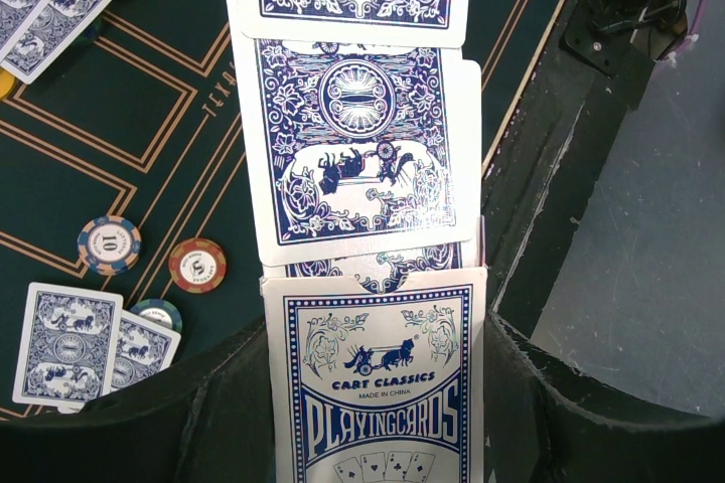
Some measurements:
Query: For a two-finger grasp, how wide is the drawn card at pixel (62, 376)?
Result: roughly 6.3 centimeters
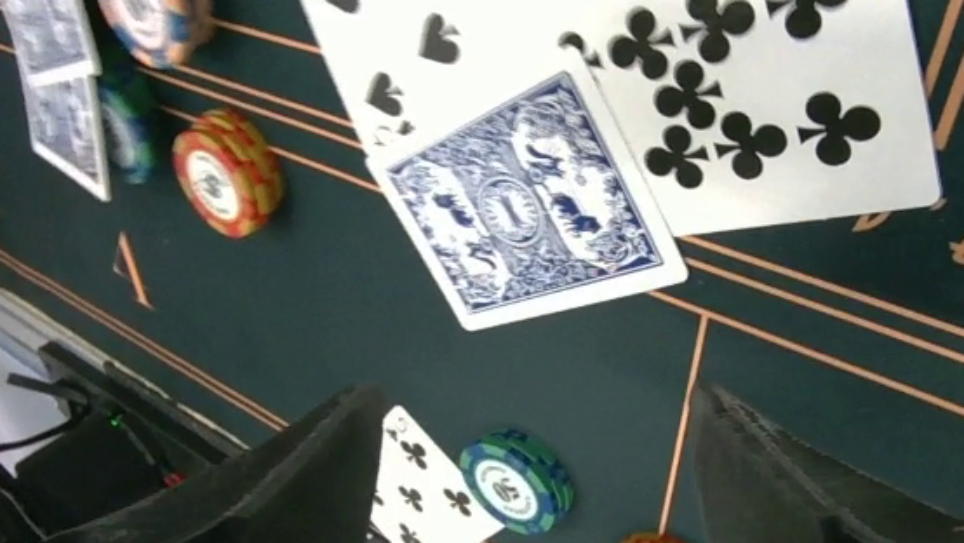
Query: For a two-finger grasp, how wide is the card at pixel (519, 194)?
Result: roughly 6.0 centimeters
